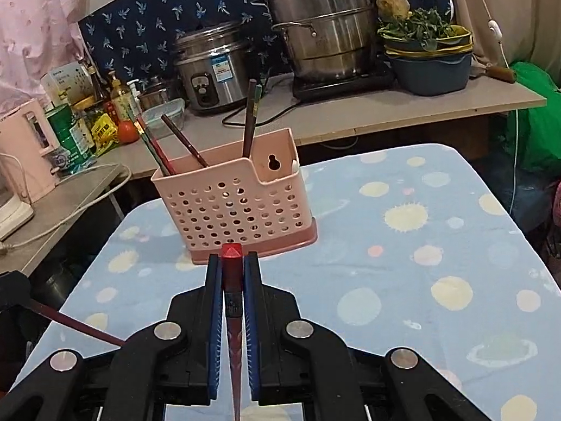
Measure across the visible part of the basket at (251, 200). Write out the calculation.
Physical size ~ 18.3 cm
Edge pixels: (172, 219), (304, 184)
Size in pixels = sqrt((304 - 172)**2 + (219 - 184)**2) = 137 px
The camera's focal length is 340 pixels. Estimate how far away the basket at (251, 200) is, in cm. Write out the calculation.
Depth = focal length * physical size / size in pixels = 340 * 18.3 / 137 = 45.4 cm
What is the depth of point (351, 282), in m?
0.35
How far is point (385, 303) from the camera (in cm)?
31.0
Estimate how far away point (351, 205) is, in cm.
48.4
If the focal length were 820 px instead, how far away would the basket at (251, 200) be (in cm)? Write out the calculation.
Depth = focal length * physical size / size in pixels = 820 * 18.3 / 137 = 109.5 cm
